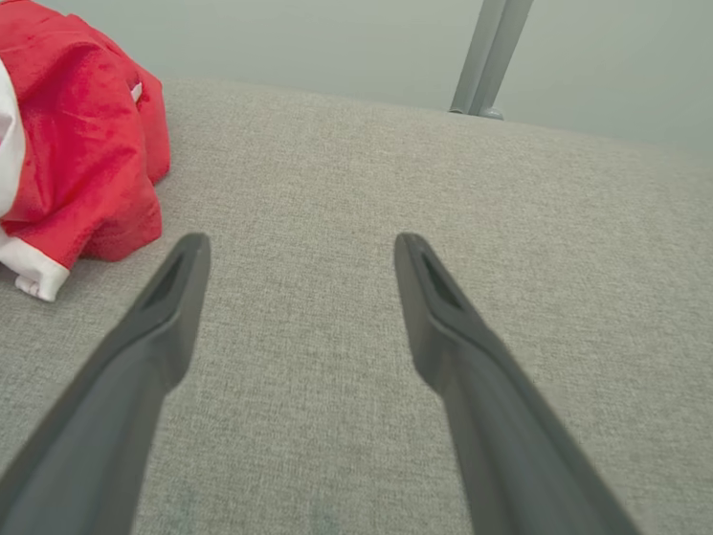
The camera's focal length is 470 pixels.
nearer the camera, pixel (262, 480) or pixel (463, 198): Pixel (262, 480)
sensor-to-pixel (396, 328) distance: 23.0 centimeters
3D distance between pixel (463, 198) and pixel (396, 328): 12.4 centimeters
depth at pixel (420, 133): 38.5 centimeters
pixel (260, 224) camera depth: 26.3 centimeters
